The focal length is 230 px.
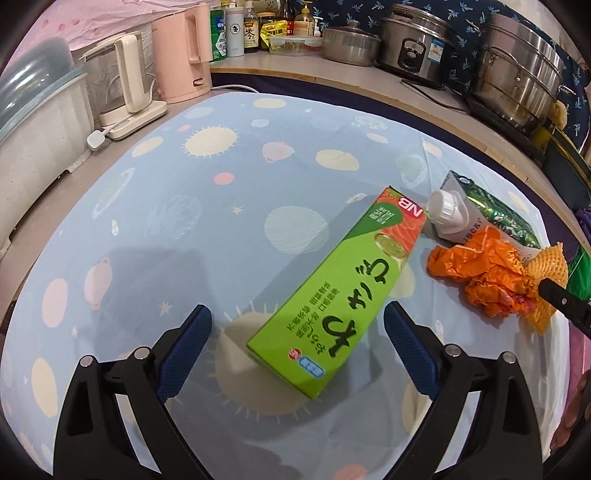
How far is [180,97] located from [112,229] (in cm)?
42.6

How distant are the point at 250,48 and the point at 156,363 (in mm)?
888

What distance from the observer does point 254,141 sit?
0.237 meters

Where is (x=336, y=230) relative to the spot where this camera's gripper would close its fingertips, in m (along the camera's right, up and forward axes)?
(0.031, 0.042, 0.040)

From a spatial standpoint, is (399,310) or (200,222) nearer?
(399,310)

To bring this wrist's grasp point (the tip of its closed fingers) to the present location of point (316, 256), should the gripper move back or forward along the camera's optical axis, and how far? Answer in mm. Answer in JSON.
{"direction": "forward", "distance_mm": 25}

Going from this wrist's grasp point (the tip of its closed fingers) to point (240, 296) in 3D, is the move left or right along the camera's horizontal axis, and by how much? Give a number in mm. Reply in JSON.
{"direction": "left", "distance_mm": 34}

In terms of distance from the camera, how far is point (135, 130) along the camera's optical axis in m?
0.322

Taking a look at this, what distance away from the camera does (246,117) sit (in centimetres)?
27.7

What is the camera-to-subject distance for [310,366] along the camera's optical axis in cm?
8.7

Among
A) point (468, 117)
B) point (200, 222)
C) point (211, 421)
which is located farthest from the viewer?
point (468, 117)

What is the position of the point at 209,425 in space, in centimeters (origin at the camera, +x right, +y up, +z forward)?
(-4.7, -10.0, 8.5)

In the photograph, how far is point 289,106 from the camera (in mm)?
306

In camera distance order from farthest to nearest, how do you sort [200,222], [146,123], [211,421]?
[146,123], [200,222], [211,421]

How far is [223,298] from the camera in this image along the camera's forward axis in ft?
0.431

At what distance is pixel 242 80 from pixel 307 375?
59.4 cm

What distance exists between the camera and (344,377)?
109 mm

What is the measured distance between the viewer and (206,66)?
403 mm

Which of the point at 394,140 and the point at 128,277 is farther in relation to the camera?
the point at 394,140

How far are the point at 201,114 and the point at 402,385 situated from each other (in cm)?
38.9

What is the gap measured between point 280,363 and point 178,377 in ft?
0.144

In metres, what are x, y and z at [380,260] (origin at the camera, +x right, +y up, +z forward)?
(0.047, -0.012, 0.121)

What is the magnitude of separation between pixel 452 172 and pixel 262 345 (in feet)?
0.631

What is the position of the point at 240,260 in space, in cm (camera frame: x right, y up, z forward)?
(-3.7, -1.4, 14.9)

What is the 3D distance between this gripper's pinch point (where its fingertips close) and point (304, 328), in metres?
0.035

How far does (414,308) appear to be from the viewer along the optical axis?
13.6 centimetres

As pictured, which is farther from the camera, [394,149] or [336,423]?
[394,149]
